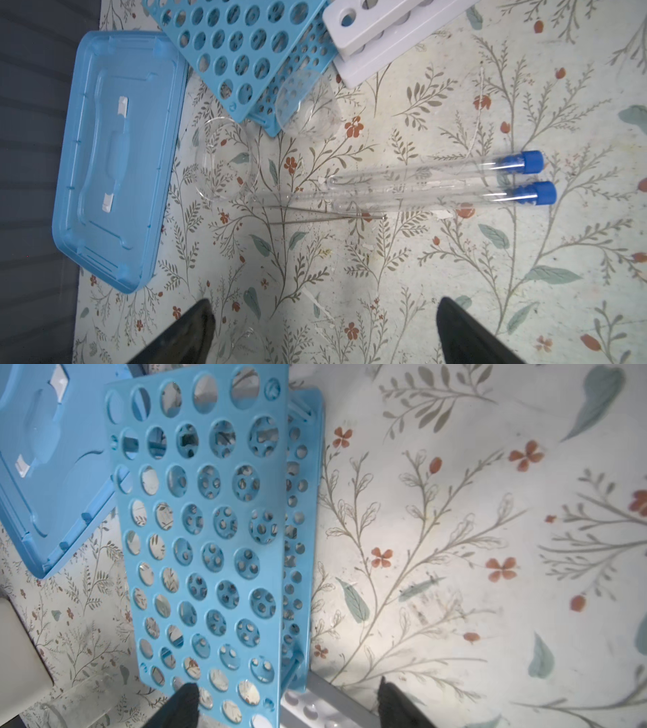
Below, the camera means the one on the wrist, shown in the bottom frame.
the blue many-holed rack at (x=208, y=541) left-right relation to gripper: Left
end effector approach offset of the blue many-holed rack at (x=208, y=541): 6.8 centimeters
